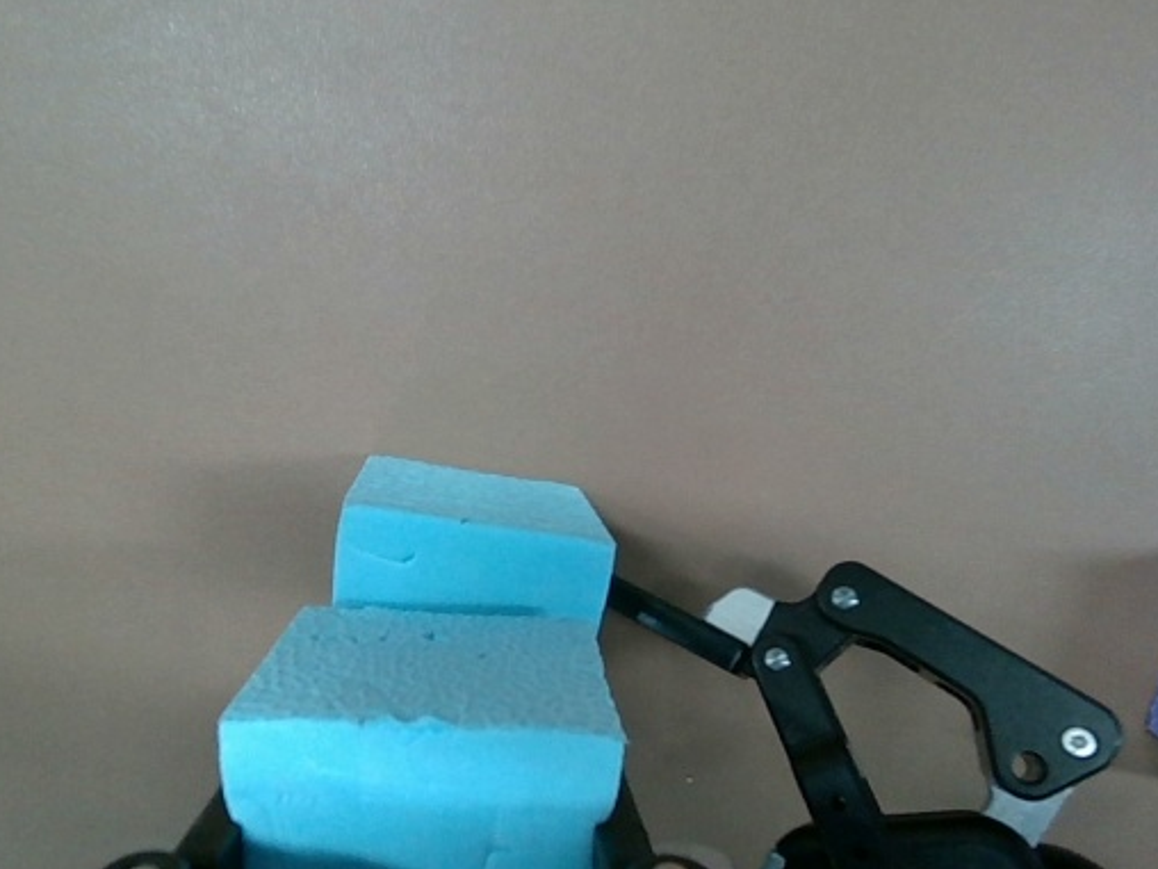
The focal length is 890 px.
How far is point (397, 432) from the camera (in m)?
0.243
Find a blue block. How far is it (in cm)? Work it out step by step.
Pixel: (429, 537)
Opposite edges: (340, 529), (614, 554)
Size in pixels = sqrt((614 - 340)^2 + (554 - 529)^2) = 275 px
Actual size: about 5.8 cm
Depth = focal length * actual size / size in pixels = 890 * 5.8 / 275 = 18.8 cm
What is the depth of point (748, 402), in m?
0.245
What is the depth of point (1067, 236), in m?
0.240
